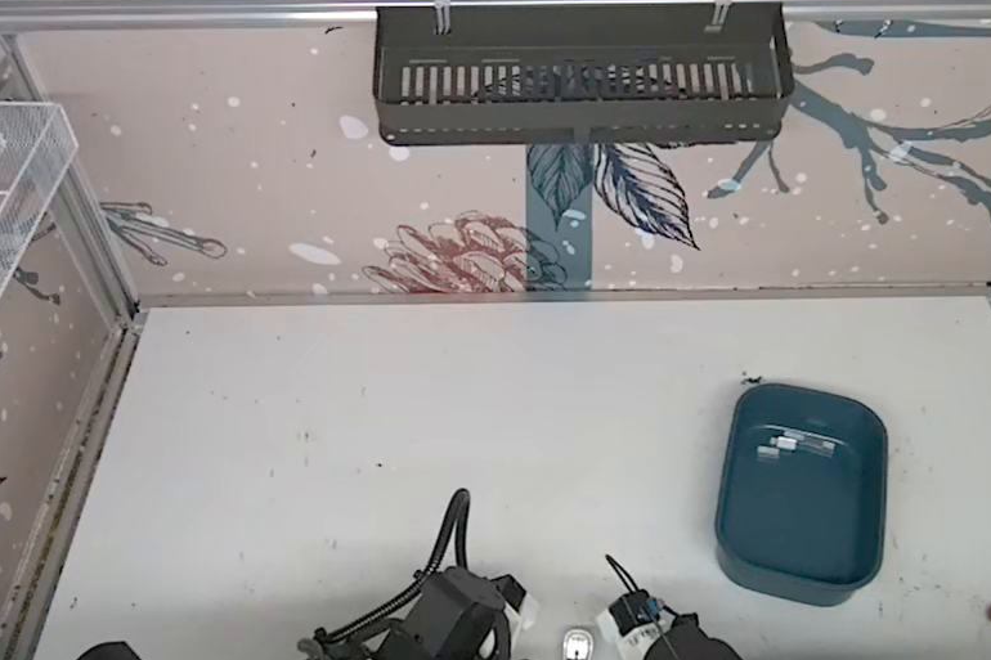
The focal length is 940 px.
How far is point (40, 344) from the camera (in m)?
1.103
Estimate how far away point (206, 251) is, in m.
1.229
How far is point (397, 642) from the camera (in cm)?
71.6
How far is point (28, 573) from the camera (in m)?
1.041
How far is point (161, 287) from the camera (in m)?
1.263
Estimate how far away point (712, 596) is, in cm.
96.3
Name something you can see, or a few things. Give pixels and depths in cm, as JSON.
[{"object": "teal plastic tray", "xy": [802, 472], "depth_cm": 106.0}]
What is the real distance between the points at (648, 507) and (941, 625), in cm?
31.6
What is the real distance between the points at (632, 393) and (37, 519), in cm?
71.2
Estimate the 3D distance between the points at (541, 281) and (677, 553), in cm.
44.1
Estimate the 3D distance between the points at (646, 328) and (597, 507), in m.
0.299
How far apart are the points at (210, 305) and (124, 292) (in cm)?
11.4
